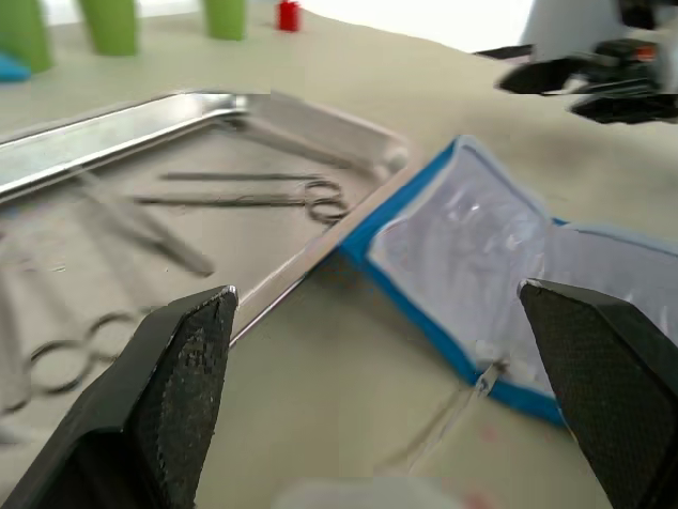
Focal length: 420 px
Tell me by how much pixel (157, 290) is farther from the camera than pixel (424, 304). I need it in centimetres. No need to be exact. 3 centimeters
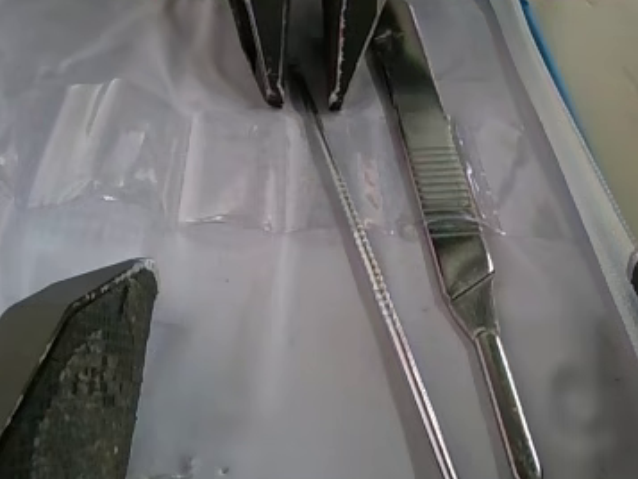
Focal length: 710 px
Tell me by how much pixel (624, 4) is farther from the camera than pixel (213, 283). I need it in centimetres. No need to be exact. 7 centimeters
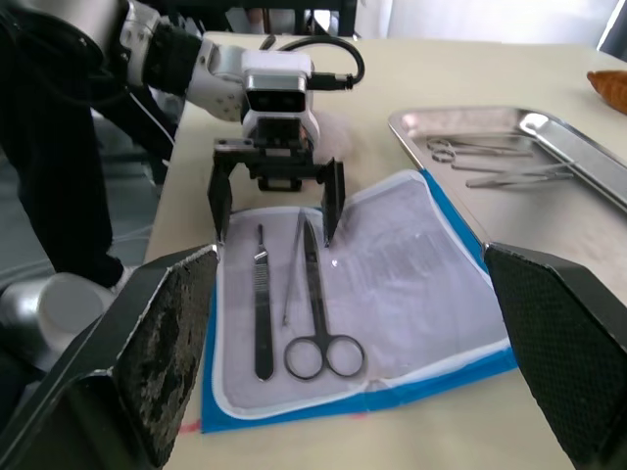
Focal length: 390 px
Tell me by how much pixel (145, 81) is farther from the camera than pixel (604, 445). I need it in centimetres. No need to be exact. 29 centimeters
